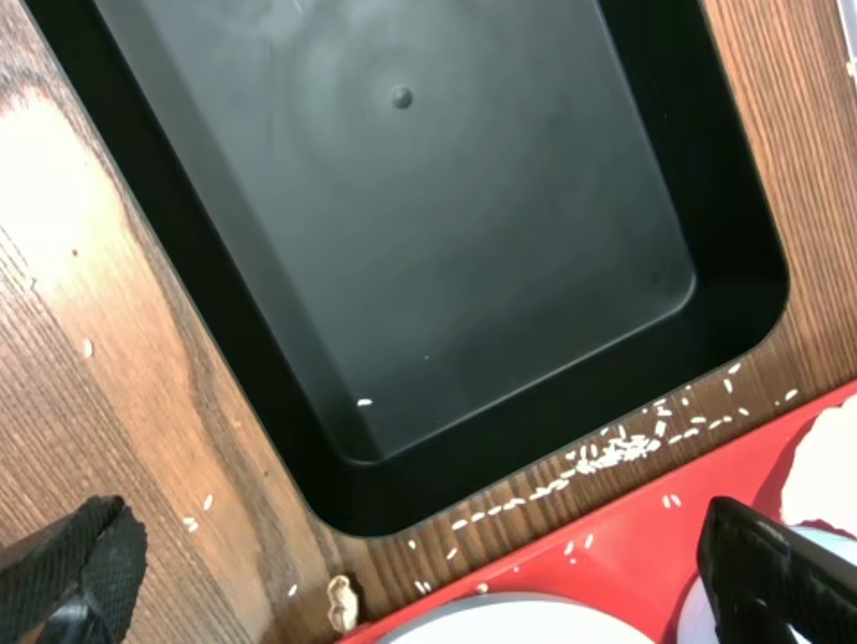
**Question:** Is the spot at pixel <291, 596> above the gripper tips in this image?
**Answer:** No

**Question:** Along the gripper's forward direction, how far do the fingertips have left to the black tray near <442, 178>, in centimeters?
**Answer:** 15.2 cm

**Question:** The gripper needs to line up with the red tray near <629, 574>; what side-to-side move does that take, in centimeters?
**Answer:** Right: 9.5 cm

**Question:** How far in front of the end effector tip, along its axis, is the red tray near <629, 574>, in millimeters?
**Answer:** 114 mm

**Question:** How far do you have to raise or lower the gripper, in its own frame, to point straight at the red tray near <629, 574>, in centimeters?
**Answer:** Down: 14.6 cm

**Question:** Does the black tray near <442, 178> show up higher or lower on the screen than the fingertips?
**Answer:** Higher

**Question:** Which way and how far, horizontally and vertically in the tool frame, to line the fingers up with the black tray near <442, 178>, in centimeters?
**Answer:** Right: 0.9 cm, up: 2.3 cm

